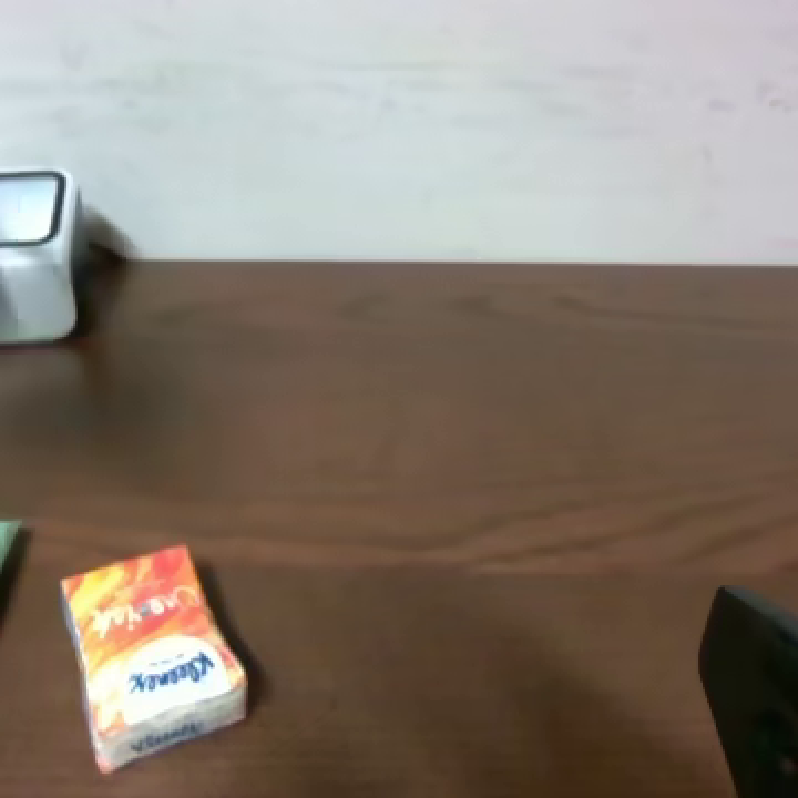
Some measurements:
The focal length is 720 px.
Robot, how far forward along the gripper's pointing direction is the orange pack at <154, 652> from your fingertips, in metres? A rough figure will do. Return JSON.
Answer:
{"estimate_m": 0.12}
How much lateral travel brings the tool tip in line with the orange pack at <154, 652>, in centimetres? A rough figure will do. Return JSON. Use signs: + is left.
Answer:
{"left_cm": 6}
